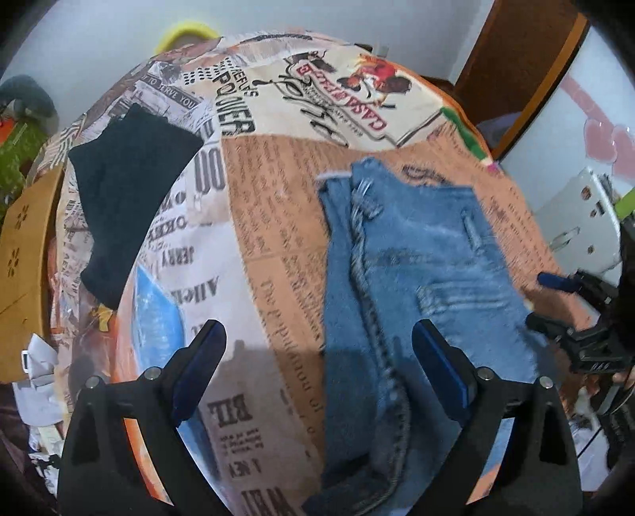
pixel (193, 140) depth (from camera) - 22.8 cm
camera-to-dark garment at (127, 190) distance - 25.6 cm
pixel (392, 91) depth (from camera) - 41.1 cm
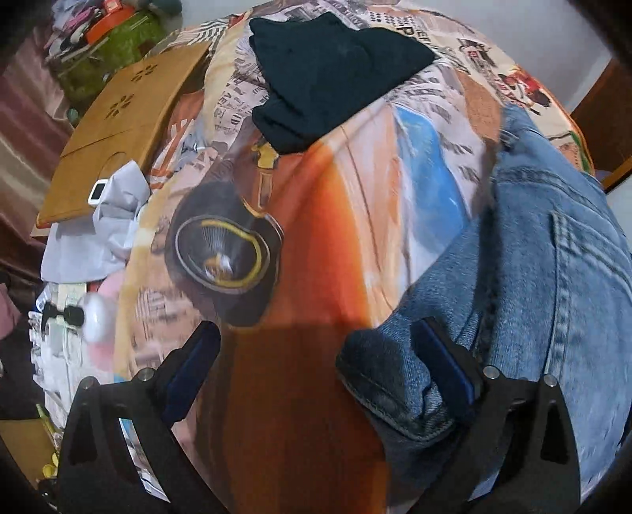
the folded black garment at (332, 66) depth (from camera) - 27.6 cm
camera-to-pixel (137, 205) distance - 27.3 cm
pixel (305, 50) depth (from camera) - 29.9 cm
